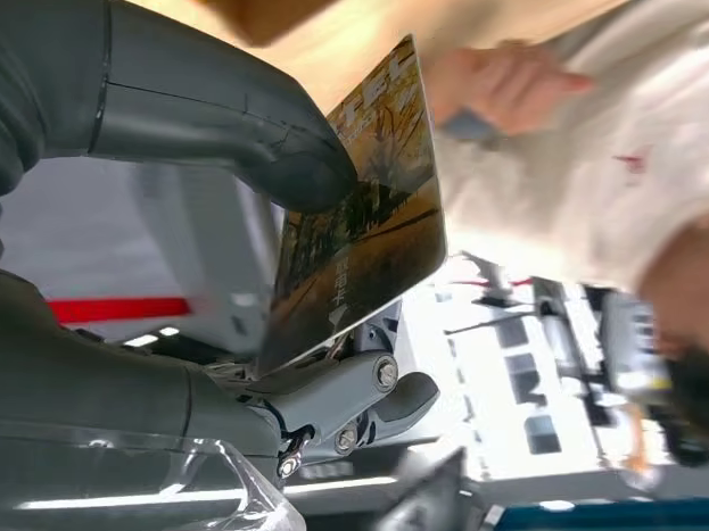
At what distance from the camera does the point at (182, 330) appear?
The camera is 112.6 cm from the point at (182, 330).
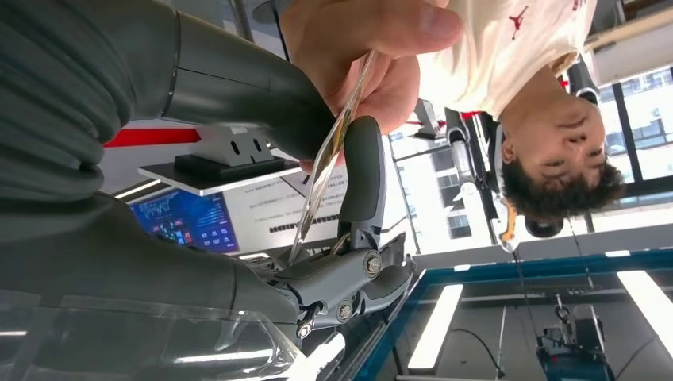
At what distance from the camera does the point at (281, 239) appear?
The camera is 631.5 cm from the point at (281, 239).
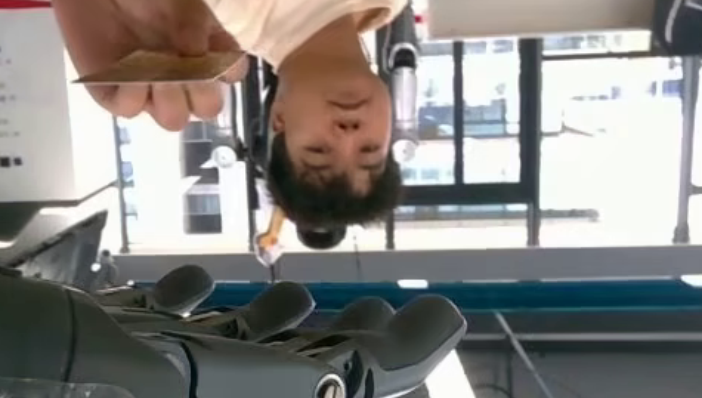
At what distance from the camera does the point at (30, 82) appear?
The camera is 476.1 cm from the point at (30, 82).
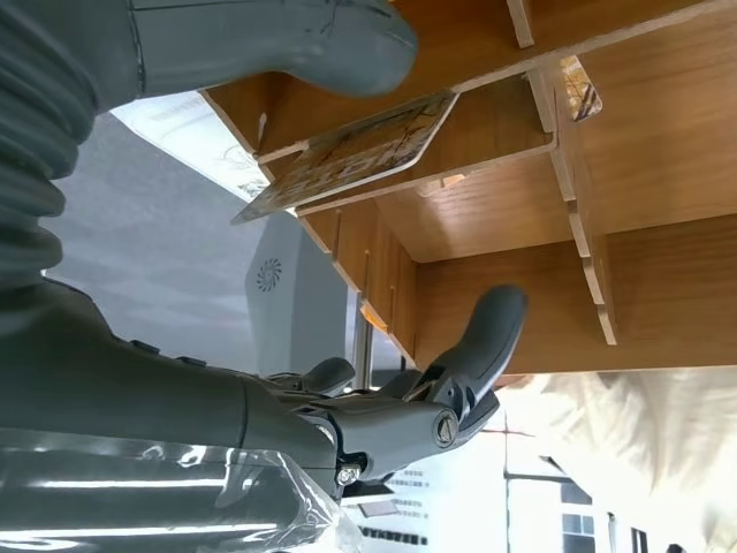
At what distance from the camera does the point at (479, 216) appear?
The camera is 23.3 cm from the point at (479, 216).
